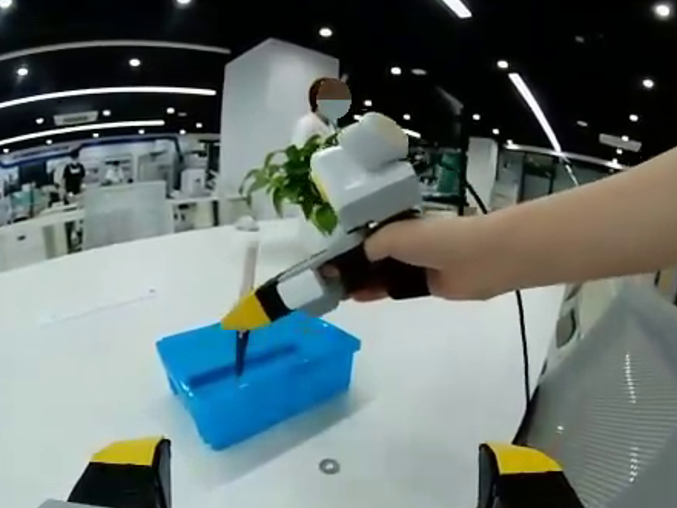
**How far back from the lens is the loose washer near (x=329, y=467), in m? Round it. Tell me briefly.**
I'd say 0.21 m.

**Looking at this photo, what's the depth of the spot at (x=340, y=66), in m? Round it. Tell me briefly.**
Roughly 3.33 m from the viewpoint.

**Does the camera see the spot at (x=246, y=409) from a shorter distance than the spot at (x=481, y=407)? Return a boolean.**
true

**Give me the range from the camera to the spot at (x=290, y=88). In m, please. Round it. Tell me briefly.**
It's roughly 2.97 m from the lens.

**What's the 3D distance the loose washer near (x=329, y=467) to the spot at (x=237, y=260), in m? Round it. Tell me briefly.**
My estimate is 0.62 m.

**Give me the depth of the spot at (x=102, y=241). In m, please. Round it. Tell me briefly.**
Roughly 1.28 m.

